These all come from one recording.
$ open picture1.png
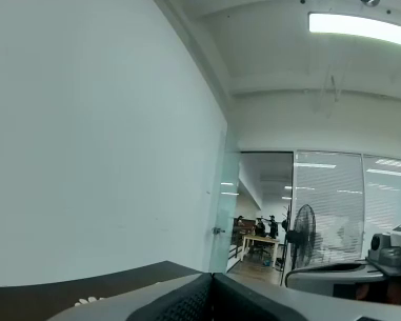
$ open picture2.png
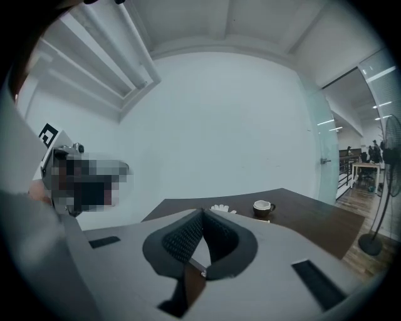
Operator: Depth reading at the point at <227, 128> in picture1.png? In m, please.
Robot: 2.52 m
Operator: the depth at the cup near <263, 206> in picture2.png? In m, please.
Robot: 0.49 m
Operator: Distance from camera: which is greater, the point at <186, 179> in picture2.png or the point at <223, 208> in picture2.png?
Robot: the point at <186, 179> in picture2.png
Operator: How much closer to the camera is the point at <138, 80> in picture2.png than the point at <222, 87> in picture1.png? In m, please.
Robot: 2.17 m
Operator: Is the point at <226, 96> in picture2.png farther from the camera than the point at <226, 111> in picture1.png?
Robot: no
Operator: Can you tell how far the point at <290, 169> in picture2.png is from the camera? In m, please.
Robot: 0.87 m
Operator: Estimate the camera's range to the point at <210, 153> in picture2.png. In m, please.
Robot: 0.88 m
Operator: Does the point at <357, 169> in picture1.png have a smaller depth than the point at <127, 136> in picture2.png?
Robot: no
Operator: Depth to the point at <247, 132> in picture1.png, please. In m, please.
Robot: 3.23 m
